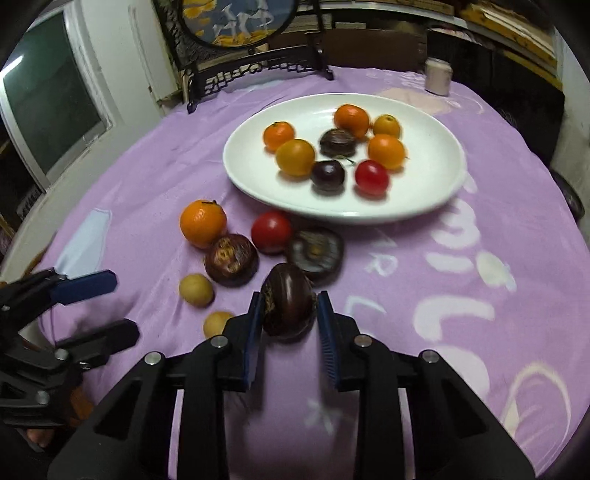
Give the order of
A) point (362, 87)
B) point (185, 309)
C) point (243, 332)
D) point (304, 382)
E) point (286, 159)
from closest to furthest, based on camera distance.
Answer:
point (243, 332) < point (304, 382) < point (185, 309) < point (286, 159) < point (362, 87)

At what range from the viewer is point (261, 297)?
0.119 meters

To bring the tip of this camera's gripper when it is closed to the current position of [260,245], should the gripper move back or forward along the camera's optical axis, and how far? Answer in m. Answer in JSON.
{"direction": "forward", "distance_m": 0.031}

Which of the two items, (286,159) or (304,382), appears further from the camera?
(286,159)

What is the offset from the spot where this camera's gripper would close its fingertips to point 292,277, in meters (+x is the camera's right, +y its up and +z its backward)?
(-0.001, 0.017, 0.010)

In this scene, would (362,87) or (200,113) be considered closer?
(362,87)

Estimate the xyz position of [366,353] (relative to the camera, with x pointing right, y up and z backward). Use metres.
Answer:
(0.027, -0.040, -0.071)

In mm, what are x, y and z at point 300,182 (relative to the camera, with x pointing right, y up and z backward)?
(8, 54, -207)

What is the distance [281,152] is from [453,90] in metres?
0.561

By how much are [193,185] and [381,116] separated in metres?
0.226

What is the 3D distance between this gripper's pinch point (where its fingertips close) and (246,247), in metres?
0.053

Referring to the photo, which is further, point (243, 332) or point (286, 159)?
point (286, 159)

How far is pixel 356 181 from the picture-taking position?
0.176m

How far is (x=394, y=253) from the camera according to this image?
6.10 inches

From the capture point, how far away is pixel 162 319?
0.144 meters

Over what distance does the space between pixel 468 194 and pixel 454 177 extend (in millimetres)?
42

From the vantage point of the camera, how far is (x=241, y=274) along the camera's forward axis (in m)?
0.150

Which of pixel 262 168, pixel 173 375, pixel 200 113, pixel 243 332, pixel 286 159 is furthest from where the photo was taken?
pixel 200 113

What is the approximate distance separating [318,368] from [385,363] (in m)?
0.064

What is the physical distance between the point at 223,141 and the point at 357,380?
1.076 feet

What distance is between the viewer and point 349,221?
0.463ft

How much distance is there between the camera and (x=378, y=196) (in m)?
0.182

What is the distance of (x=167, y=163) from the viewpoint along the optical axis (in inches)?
11.61

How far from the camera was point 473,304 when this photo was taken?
11.7 cm

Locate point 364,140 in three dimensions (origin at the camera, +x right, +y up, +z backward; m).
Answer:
(0.085, 0.117, -0.238)

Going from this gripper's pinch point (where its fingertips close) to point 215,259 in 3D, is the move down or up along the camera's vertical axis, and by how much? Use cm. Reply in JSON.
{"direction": "up", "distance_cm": 2.4}

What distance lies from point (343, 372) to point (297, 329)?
5.3cm
